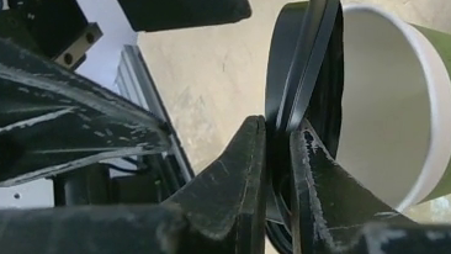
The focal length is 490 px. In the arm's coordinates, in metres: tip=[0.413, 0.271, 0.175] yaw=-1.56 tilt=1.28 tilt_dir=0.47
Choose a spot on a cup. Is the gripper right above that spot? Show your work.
Cup: at (445, 111)
Where the gripper would land: (401, 131)
Offset right in the picture: about 0.022 m
Offset up in the picture: about 0.006 m
Picture right, in the arm's axes = (cos(yaw), sin(yaw)) = (cos(-1.56), sin(-1.56)) = (0.011, -1.000)
Picture up, in the arm's axes = (-sin(yaw), cos(yaw)) = (1.000, 0.011)
Move = offset right * picture right + offset up * picture up = 0.022 * (0.011, -1.000) + 0.006 * (1.000, 0.011) = (0.006, -0.022) m
Target = tip + move = (0.413, 0.271) + (0.006, -0.022) = (0.419, 0.249) m
Distance to move = sqrt(0.006^2 + (-0.022)^2) = 0.023 m
Lined up (within 0.02 m)? 0.023 >= 0.02, so no
